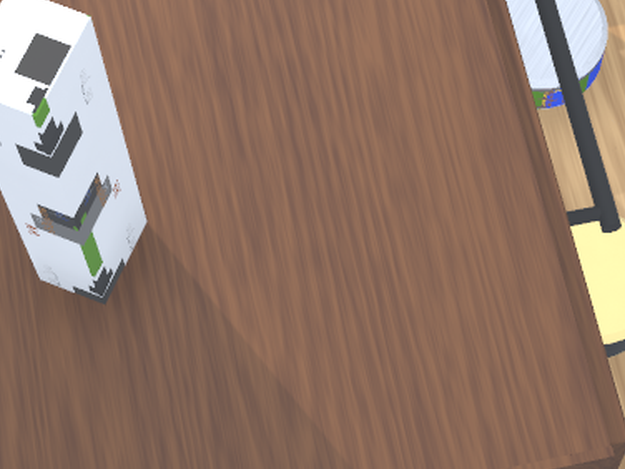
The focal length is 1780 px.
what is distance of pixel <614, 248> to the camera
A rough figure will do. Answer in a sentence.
It's 103cm away.
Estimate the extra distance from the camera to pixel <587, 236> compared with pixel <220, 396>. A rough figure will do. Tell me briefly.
About 19cm further away.
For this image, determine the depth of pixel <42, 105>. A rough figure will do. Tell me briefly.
Depth: 69cm.
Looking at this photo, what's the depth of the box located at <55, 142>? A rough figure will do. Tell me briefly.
Approximately 72cm.
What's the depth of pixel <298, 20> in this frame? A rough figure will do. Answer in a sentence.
That's 93cm.
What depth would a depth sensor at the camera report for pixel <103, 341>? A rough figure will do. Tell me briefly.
Maybe 86cm.
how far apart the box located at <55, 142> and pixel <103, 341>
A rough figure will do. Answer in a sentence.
I'd say 17cm.
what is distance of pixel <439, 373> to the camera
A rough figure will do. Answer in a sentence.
Its depth is about 85cm.
